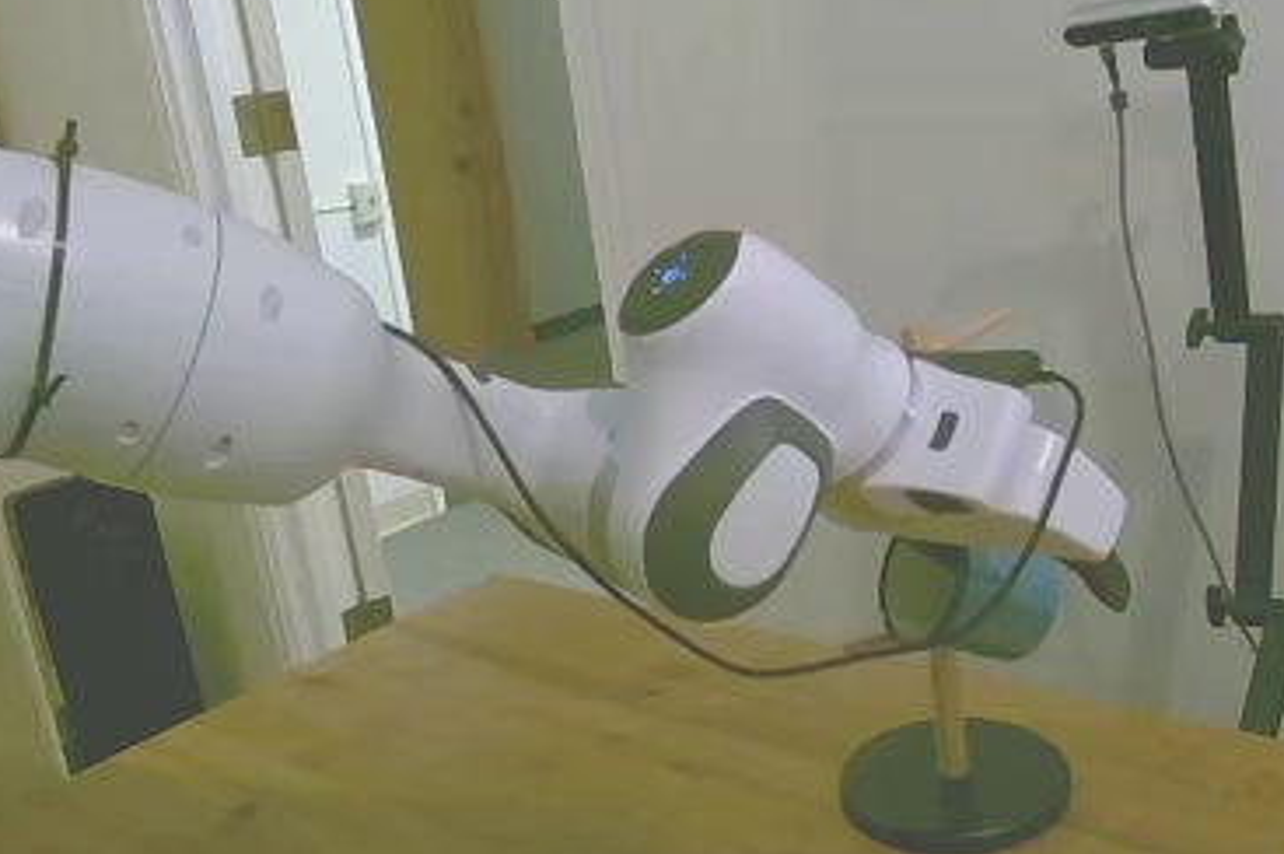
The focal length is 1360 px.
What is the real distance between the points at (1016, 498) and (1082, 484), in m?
0.038
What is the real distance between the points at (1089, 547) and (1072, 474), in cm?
3.9
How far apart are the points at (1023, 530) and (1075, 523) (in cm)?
3.6
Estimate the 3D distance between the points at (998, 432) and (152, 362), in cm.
38.5
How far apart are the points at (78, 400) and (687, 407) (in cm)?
25.9
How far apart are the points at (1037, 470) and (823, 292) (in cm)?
13.7
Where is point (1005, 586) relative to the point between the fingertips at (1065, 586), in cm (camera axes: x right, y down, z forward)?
-3.0, 0.3, 2.7
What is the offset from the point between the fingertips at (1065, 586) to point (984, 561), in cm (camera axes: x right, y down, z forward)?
-4.6, -1.3, 1.4
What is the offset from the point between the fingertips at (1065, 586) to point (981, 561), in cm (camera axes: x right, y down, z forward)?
-4.9, -1.4, 1.2
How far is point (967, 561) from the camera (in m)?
0.830
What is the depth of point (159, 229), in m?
0.461
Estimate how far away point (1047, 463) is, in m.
0.666
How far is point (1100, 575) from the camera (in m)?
0.755
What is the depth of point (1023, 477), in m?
0.665
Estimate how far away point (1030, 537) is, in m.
0.706
